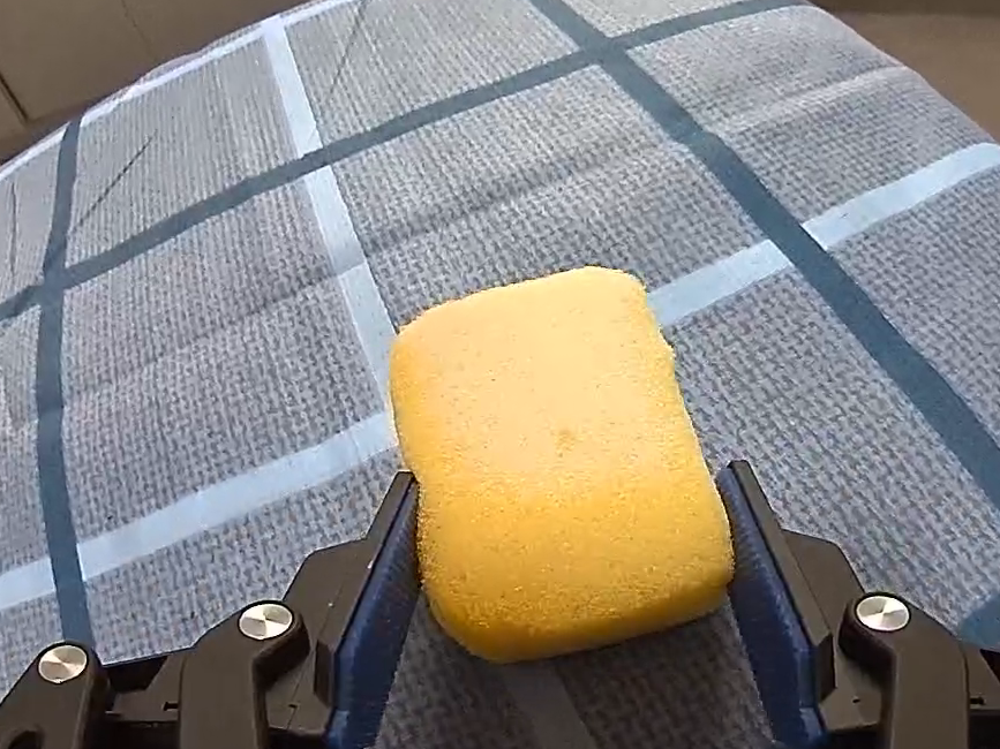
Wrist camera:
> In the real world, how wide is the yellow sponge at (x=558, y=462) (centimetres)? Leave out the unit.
4.7
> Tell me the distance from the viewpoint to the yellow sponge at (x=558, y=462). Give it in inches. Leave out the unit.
4.4
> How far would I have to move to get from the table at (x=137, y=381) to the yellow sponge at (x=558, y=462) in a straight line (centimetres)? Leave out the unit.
13.3
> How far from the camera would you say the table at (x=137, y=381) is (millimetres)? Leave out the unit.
173
